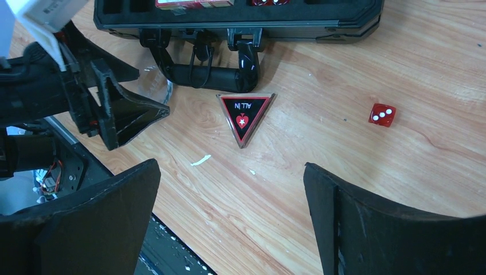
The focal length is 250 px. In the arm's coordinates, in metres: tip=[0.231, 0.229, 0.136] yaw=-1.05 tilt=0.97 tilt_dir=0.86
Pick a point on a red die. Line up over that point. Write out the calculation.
Red die: at (381, 116)
Spot straight below the gripper: (287, 154)
Gap right in the picture ≈ 0.086 m
Gap up in the picture ≈ 0.035 m
Picture right, in the arm's axes = (cos(yaw), sin(yaw)) = (cos(-1.05), sin(-1.05)) = (0.498, -0.867)
Picture up, in the arm's axes = (-sin(yaw), cos(yaw)) = (0.867, 0.498)
Move = gap right × picture right + gap up × picture up = 0.086 × (0.498, -0.867) + 0.035 × (0.867, 0.498) = (0.073, -0.057) m
New position = tip + move = (0.231, 0.229) + (0.073, -0.057) = (0.304, 0.172) m
Length of the move = √(0.073² + (-0.057)²) = 0.093 m
Lined up before moving (within 0.02 m)? 0.093 ≥ 0.02, so no
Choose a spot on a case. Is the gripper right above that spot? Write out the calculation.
Case: at (322, 21)
Spot straight below the gripper: (287, 154)
Gap right in the picture ≈ 0.045 m
Gap up in the picture ≈ 0.107 m
Picture right, in the arm's axes = (cos(yaw), sin(yaw)) = (cos(-1.05), sin(-1.05)) = (0.498, -0.867)
Picture up, in the arm's axes = (-sin(yaw), cos(yaw)) = (0.867, 0.498)
Move = gap right × picture right + gap up × picture up = 0.045 × (0.498, -0.867) + 0.107 × (0.867, 0.498) = (0.115, 0.014) m
New position = tip + move = (0.231, 0.229) + (0.115, 0.014) = (0.346, 0.243) m
Length of the move = √(0.115² + 0.014²) = 0.116 m
Lined up (within 0.02 m)? 0.116 ≥ 0.02, so no
